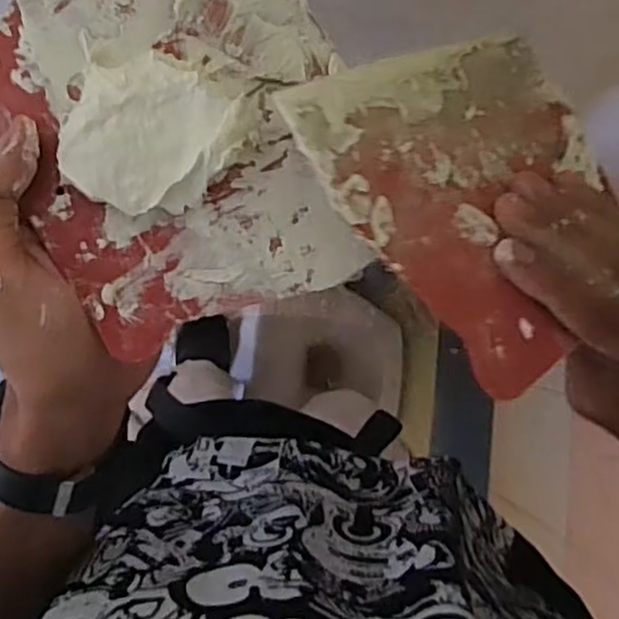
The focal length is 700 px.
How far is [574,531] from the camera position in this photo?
1093 mm

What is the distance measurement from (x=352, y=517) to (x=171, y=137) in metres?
0.264

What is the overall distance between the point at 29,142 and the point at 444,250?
15.6 cm

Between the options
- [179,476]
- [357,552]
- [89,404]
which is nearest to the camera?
[89,404]

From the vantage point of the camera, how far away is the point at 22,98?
24.6cm

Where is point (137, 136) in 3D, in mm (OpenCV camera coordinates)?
(-62, -62, 237)

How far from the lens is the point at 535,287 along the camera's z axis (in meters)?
0.274

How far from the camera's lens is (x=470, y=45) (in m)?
0.315

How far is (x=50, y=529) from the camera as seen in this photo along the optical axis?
0.340m

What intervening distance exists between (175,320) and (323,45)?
0.120 metres

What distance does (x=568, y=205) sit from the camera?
0.965 feet

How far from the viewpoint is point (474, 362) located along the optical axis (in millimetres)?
254

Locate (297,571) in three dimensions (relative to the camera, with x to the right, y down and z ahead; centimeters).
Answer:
(-0.8, 11.7, 33.7)

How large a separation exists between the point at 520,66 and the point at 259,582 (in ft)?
0.877

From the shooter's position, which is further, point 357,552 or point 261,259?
point 357,552

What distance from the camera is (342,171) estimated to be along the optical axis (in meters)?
0.245

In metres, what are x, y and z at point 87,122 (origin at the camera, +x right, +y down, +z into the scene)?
(-0.080, -0.067, 0.236)

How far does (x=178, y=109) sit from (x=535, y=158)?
165 mm

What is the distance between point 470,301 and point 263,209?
0.083 meters

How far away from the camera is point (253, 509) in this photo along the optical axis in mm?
402

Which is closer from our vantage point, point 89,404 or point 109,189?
point 109,189

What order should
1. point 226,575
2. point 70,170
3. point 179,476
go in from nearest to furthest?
point 70,170, point 226,575, point 179,476

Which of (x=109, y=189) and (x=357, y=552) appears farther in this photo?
(x=357, y=552)
